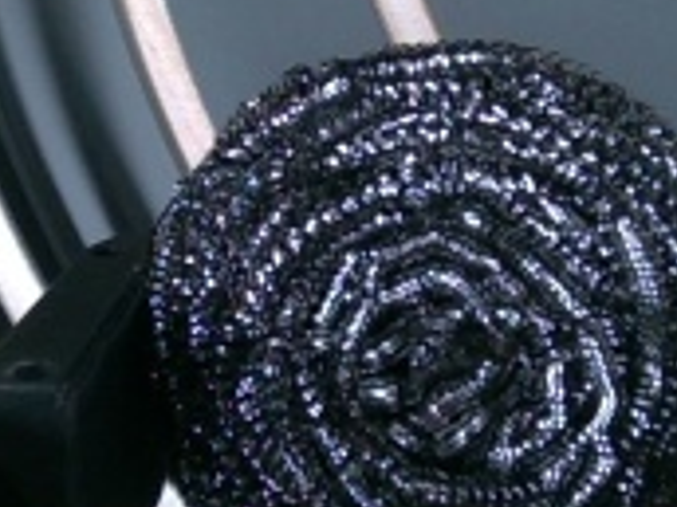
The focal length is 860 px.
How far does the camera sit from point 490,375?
73mm

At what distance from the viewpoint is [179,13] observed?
14.2 centimetres

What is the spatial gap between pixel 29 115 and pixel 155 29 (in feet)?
0.086

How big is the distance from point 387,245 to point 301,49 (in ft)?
0.248

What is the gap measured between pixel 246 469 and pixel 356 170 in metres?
0.028

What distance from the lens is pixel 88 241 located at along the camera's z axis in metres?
0.148

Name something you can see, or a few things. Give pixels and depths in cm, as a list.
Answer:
- round steel-wool scouring ball [462,339]: 7.3 cm

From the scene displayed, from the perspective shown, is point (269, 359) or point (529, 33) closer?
point (269, 359)

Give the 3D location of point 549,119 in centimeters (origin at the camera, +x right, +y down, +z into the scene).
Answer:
(1.8, -1.2, 7.3)

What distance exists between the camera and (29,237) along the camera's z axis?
0.149 m

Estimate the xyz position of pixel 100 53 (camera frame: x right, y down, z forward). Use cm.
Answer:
(-4.0, -3.4, 14.4)

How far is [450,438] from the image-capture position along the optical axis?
2.88 inches

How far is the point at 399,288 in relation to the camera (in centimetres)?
7.3

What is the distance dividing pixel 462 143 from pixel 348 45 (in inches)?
2.83

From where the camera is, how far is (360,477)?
0.243ft

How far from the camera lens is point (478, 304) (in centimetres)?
7.3

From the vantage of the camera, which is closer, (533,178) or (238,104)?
(533,178)
